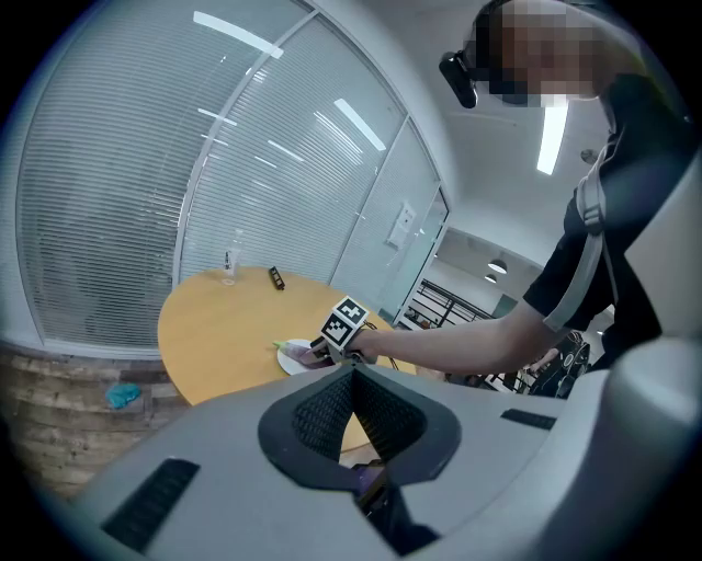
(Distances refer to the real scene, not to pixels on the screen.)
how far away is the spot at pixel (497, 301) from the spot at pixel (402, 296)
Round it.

Roughly 2.8 m.

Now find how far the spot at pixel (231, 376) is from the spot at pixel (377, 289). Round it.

Roughly 1.9 m.

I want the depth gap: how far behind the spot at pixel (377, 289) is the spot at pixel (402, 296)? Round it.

Roughly 0.7 m.

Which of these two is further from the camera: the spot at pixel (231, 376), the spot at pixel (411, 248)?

The spot at pixel (411, 248).

